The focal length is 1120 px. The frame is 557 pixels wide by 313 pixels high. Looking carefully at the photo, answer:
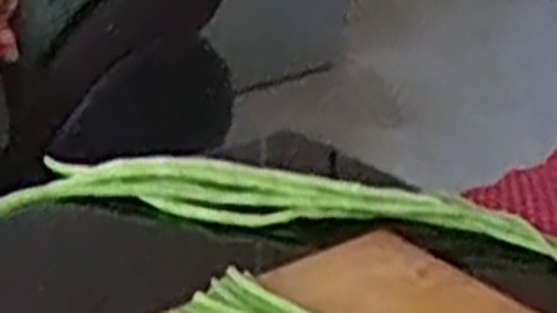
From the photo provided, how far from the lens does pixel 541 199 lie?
4.075 ft

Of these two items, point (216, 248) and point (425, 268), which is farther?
point (216, 248)

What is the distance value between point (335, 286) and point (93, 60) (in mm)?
691

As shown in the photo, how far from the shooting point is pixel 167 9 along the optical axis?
1.38 meters

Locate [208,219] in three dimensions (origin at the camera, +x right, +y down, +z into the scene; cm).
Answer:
(-5.5, 5.0, 88.5)

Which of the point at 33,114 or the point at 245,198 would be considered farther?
the point at 33,114

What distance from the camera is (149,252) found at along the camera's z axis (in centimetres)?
90.7

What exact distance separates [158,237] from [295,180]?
0.12 m

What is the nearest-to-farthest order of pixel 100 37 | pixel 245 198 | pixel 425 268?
1. pixel 425 268
2. pixel 245 198
3. pixel 100 37

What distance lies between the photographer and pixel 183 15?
1.39 m

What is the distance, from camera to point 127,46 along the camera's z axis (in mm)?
1357

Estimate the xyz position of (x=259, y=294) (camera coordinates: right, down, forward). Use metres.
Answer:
(-0.012, 0.087, 0.713)

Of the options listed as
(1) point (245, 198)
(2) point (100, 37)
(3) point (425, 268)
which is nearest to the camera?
(3) point (425, 268)

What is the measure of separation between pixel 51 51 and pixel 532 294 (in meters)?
0.73

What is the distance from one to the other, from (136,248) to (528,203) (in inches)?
20.21

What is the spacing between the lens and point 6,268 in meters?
0.91

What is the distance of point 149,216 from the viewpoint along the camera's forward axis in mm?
897

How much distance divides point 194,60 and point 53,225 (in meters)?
0.54

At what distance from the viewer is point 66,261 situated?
91.0 centimetres

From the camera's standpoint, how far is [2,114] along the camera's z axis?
1285mm

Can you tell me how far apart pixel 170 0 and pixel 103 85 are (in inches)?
5.28

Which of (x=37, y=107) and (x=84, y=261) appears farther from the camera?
(x=37, y=107)

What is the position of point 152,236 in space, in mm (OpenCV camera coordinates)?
(-101, 64, 902)
